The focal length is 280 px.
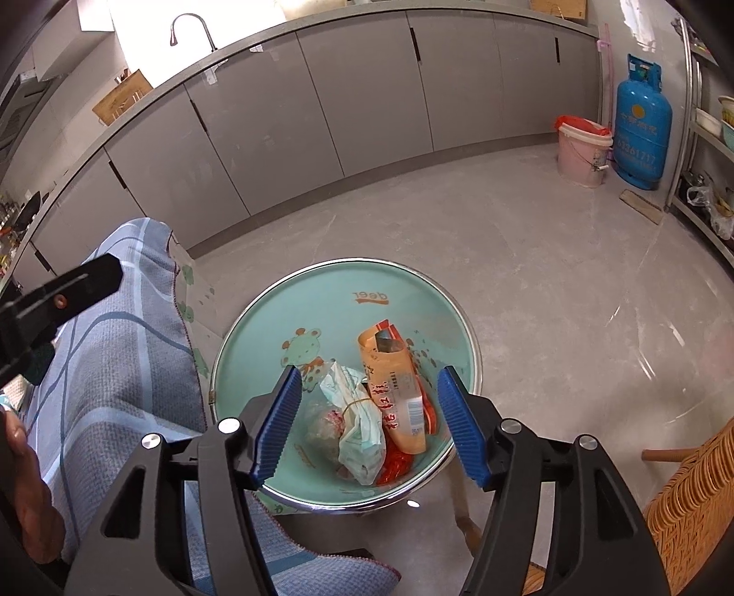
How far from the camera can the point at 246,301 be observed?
880 mm

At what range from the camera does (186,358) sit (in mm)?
216

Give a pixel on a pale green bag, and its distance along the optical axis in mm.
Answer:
[357, 416], 282 mm

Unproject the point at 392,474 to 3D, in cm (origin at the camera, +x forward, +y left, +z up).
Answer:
(28.7, -2.9, -20.2)

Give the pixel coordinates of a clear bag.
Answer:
(320, 422)

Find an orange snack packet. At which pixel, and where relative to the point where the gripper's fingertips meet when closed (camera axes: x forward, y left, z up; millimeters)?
[394,389], offset (163, -27, -57)

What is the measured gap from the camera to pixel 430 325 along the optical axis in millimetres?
256

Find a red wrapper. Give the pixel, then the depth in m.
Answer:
(396, 458), 0.309 m

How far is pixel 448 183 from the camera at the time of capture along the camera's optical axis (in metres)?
1.034

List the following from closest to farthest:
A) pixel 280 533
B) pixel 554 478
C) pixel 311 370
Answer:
pixel 554 478
pixel 280 533
pixel 311 370

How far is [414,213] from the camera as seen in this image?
95.1 cm

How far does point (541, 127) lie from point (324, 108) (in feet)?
3.551

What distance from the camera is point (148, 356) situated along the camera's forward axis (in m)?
0.162

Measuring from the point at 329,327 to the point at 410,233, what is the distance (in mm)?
649

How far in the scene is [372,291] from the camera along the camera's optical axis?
0.287 meters

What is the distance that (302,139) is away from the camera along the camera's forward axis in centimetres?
91.0

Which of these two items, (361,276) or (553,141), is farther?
(553,141)

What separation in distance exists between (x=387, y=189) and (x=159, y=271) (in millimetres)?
970

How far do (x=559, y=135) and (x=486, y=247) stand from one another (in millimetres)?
688

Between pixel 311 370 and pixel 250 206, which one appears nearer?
pixel 311 370

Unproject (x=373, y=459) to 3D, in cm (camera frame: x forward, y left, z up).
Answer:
(25.5, -0.6, -15.9)
